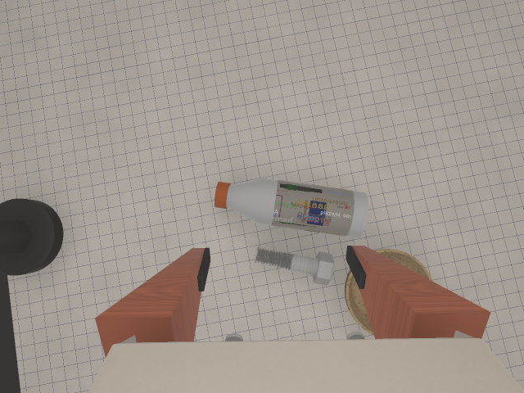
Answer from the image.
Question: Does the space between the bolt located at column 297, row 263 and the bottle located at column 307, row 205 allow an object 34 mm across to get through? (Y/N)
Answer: N

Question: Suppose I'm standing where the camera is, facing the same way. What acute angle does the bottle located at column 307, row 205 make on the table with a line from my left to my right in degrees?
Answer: approximately 8°

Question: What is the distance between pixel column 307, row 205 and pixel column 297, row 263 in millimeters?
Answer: approximately 68 mm

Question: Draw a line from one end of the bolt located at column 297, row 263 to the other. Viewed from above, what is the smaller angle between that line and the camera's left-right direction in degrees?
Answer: approximately 12°

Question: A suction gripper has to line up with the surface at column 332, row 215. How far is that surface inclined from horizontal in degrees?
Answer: approximately 16°

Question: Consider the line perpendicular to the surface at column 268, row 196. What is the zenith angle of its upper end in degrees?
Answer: approximately 7°

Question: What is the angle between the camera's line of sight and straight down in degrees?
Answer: approximately 6°

